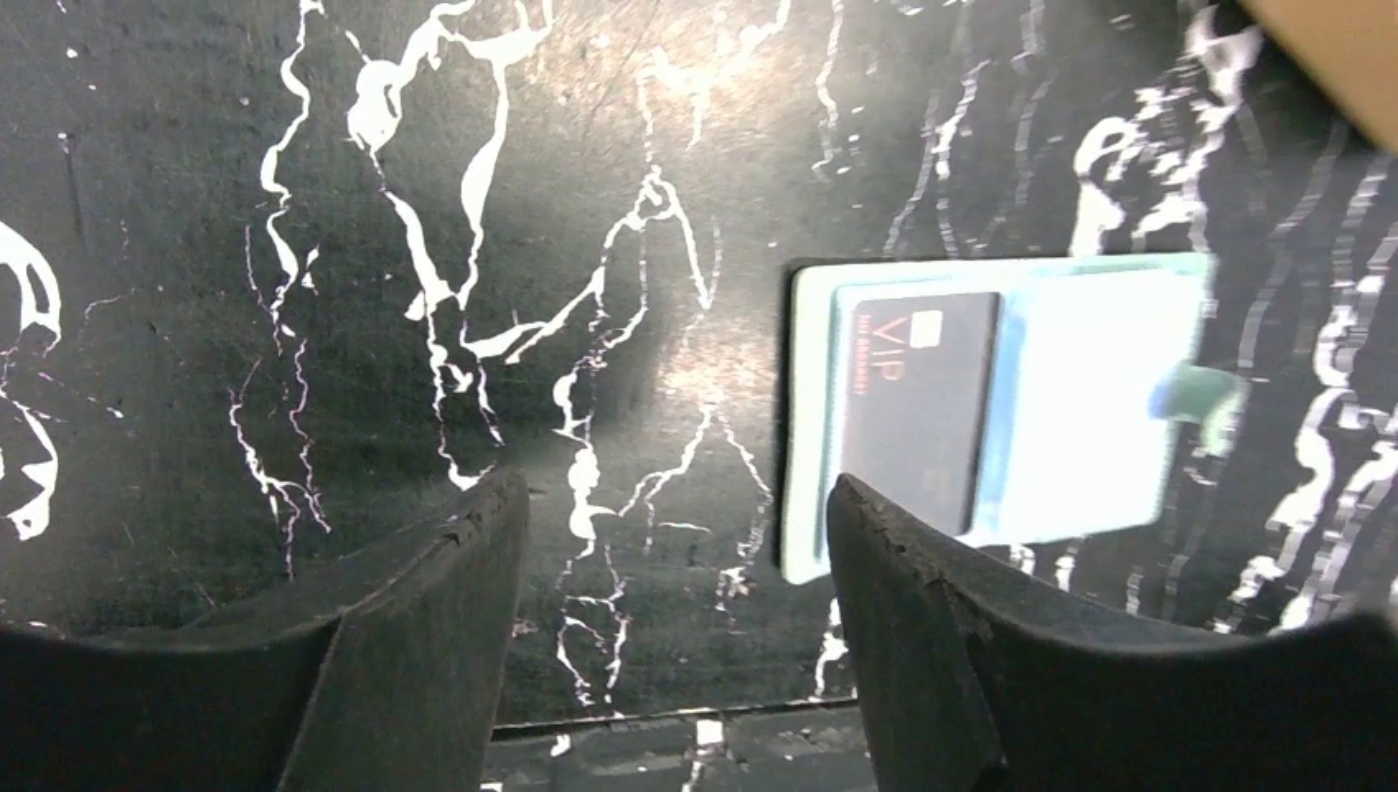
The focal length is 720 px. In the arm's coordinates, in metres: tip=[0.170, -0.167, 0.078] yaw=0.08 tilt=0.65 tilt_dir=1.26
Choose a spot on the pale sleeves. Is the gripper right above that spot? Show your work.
Pale sleeves: pixel (1088, 405)
Going straight down, the gripper lands at: (616, 403)
Offset right in the image ≈ 0.166 m
Offset up in the image ≈ -0.010 m
Image right, in the arm's axes = (cos(yaw), sin(yaw)) = (cos(0.08), sin(0.08)) = (0.997, 0.080)
Image up, in the arm's axes = (-sin(yaw), cos(yaw)) = (-0.080, 0.997)
Move = offset right × image right + offset up × image up = 0.166 × (0.997, 0.080) + (-0.010) × (-0.080, 0.997) = (0.166, 0.003) m
New position = tip + move = (0.170, -0.167) + (0.166, 0.003) = (0.336, -0.164) m
Length of the move = √(0.166² + 0.003²) = 0.166 m
Lined up (within 0.02 m)? 0.166 ≥ 0.02, so no
